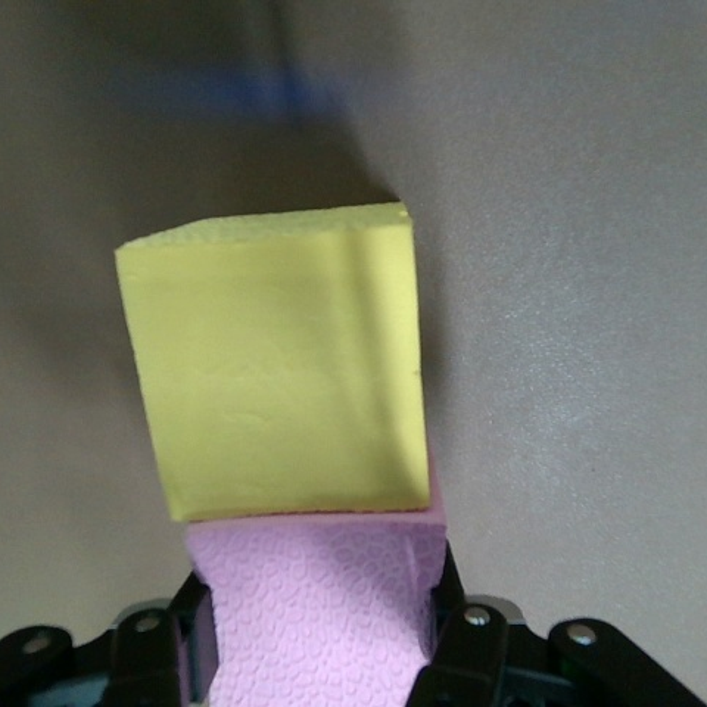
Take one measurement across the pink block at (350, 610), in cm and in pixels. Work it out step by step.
Physical size ~ 4.9 cm
Opposite edges: (215, 620), (432, 604)
Size in the image = sqrt((432 - 215)**2 + (620 - 604)**2) = 218 px
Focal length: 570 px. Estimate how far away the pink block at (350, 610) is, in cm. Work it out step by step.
Depth = focal length * physical size / size in the image = 570 * 4.9 / 218 = 12.8 cm
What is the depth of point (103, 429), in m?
0.19
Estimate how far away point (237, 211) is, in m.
0.16
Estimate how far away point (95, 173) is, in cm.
16.2
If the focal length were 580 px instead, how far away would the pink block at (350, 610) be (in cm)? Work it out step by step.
Depth = focal length * physical size / size in the image = 580 * 4.9 / 218 = 13.0 cm
